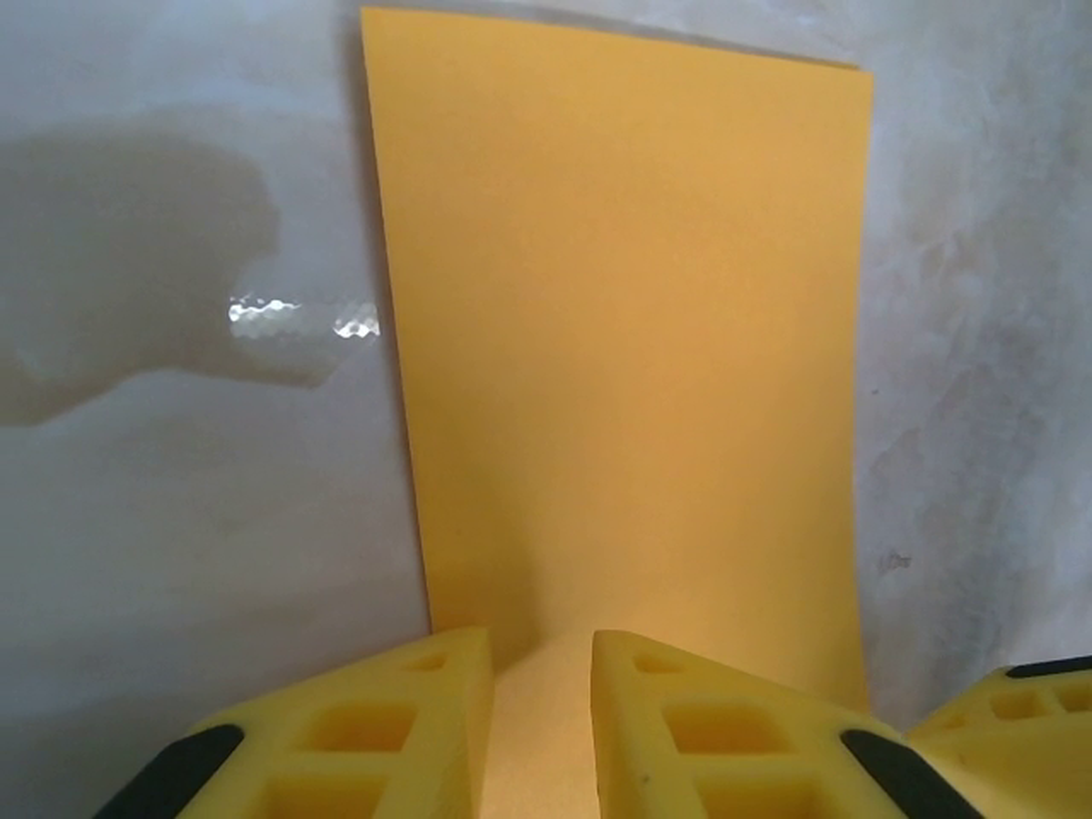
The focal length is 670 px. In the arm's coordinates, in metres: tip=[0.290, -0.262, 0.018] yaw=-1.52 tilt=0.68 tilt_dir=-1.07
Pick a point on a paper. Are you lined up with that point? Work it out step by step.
Paper: pixel (623, 214)
Spot straight below the gripper: (521, 646)
Offset right in the picture ≈ 0.017 m
Offset up in the picture ≈ 0.062 m
Picture right, in the arm's axes = (cos(yaw), sin(yaw)) = (cos(-1.52), sin(-1.52)) = (0.051, -0.999)
Picture up, in the arm's axes = (-sin(yaw), cos(yaw)) = (0.999, 0.051)
Move = offset right · picture right + offset up · picture up = 0.017 · (0.051, -0.999) + 0.062 · (0.999, 0.051) = (0.063, -0.014) m
Target = tip + move = (0.290, -0.262) + (0.063, -0.014) = (0.353, -0.276) m
Distance to move = √(0.063² + (-0.014)²) = 0.065 m
Lined up (within 0.02 m)? 0.065 ≥ 0.02, so no
